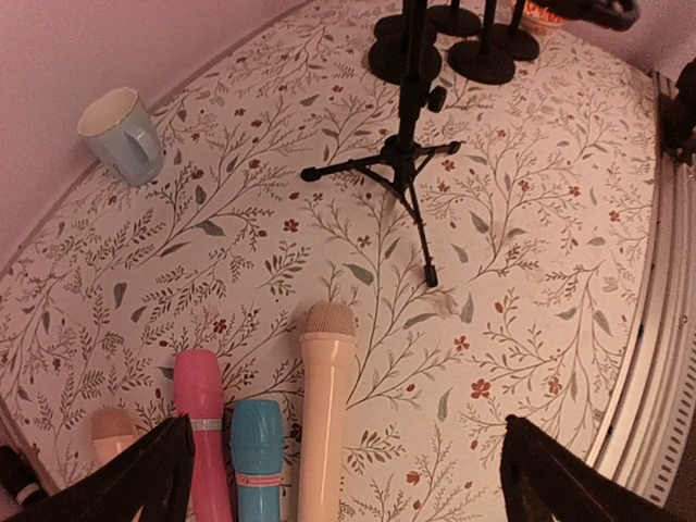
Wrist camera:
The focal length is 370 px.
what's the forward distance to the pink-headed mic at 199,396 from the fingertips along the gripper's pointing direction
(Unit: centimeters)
13.4 centimeters.
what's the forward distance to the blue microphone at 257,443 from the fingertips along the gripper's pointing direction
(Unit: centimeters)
10.6 centimeters.
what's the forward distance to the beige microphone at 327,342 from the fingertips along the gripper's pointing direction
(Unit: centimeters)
16.6 centimeters.
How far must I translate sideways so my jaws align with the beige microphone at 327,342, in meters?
Left: 0.014 meters.
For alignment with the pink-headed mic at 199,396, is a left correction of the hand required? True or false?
True.
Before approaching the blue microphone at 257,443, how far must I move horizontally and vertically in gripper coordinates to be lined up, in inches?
Left: 2.7 inches; down: 6.0 inches.
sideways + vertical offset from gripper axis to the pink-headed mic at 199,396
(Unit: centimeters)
Left: 11.9 centimeters; down: 13.3 centimeters.
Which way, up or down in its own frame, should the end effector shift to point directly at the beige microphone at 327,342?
Down.
